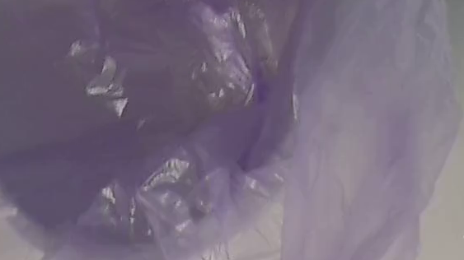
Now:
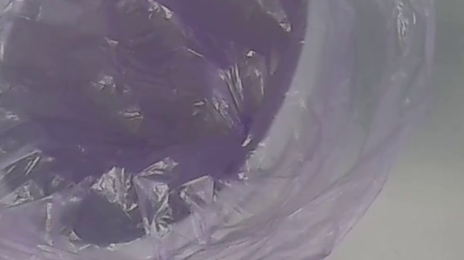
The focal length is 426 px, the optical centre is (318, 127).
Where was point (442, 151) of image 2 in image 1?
out of view
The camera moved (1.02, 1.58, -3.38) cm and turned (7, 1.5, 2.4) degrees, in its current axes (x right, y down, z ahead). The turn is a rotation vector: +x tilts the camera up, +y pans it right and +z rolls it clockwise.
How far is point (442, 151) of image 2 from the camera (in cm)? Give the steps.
In image 1: out of view, so can't triangulate
Depth by eye ≈ 37.5 cm
